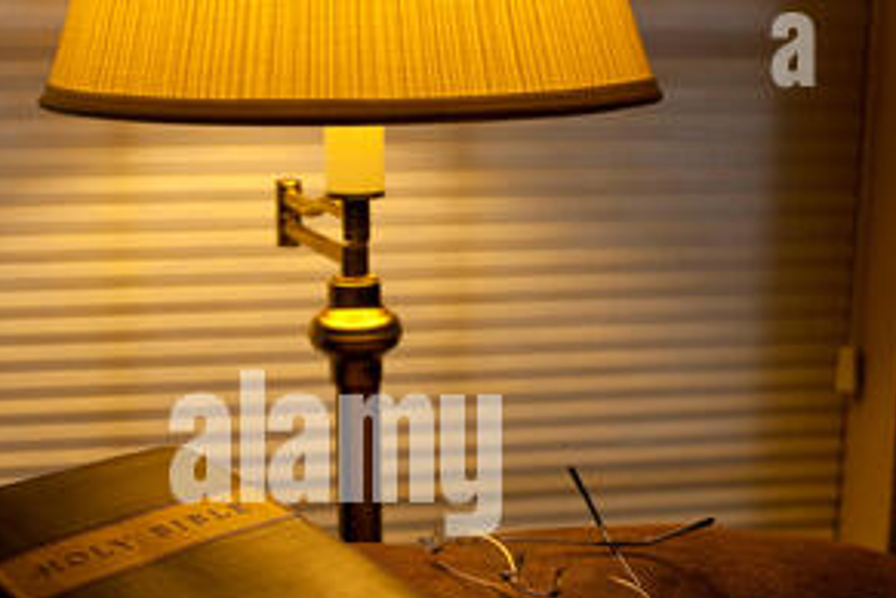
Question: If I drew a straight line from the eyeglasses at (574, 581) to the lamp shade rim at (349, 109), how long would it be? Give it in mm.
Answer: 297 mm.

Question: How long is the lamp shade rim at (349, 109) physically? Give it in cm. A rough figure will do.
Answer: 36 cm.

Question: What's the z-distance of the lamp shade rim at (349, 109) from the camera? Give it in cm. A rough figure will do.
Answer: 163 cm.

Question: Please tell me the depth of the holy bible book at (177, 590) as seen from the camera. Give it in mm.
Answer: 1476 mm.

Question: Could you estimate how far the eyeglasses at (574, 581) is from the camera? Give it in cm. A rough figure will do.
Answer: 162 cm.

